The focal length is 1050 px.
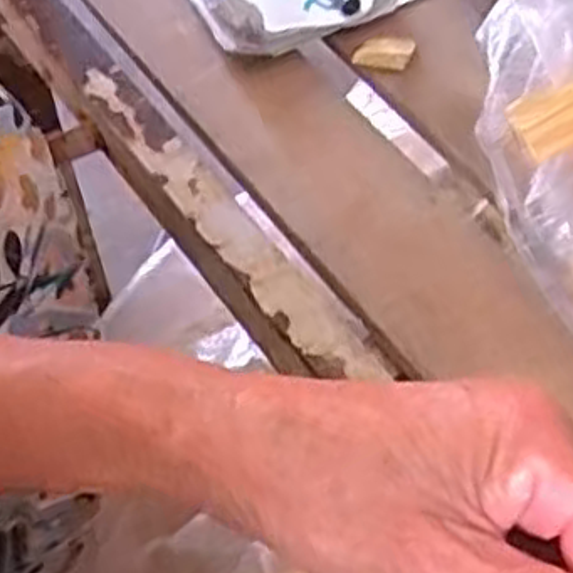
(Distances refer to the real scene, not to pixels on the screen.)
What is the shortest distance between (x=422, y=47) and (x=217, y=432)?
25.1 cm

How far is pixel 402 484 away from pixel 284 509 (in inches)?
1.06

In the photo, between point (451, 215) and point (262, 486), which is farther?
point (451, 215)

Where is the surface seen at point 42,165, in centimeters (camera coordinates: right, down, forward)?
(-8.1, -4.0, 34.8)

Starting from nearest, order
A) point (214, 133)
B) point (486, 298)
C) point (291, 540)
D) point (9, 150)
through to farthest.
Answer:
point (291, 540)
point (9, 150)
point (486, 298)
point (214, 133)

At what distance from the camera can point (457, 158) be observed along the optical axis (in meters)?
0.412

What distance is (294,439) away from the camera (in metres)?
0.238

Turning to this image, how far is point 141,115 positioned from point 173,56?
36 millimetres

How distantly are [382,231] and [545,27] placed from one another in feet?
0.343

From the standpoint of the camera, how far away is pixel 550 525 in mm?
240

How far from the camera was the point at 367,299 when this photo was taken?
38.1cm

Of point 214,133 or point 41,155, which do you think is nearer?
point 41,155

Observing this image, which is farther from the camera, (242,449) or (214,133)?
(214,133)

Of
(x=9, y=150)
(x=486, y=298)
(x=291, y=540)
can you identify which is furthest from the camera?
(x=486, y=298)

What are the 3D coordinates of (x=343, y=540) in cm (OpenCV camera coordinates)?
(1.3, 5.6, 23.7)

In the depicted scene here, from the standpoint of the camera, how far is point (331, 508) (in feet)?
0.775

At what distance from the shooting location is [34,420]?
9.75 inches

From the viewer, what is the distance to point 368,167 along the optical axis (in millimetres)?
408

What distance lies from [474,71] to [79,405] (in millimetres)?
257

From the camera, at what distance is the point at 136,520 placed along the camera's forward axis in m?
0.544

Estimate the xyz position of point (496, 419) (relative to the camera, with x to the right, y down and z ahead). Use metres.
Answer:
(0.047, 0.030, 0.241)

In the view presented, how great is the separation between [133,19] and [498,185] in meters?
0.186

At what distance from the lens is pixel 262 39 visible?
43.2 cm
